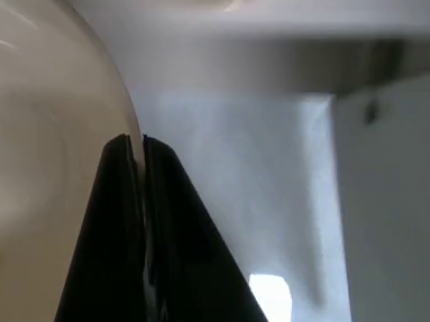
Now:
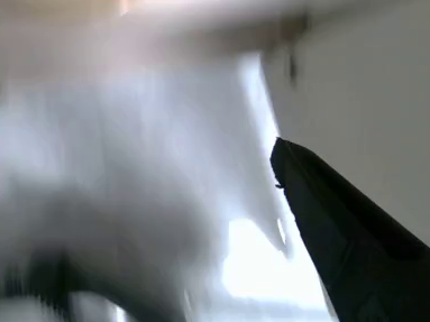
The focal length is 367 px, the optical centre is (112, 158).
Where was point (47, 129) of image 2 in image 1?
hidden
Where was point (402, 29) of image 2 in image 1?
out of view
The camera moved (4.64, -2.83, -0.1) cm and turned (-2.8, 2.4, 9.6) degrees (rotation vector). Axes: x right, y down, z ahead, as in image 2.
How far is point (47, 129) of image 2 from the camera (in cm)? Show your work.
Match in image 1: hidden, so can't triangulate
Estimated depth ≈ 67.7 cm
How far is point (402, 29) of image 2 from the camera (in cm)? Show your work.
Match in image 1: out of view, so can't triangulate
Estimated depth ≈ 22.8 cm
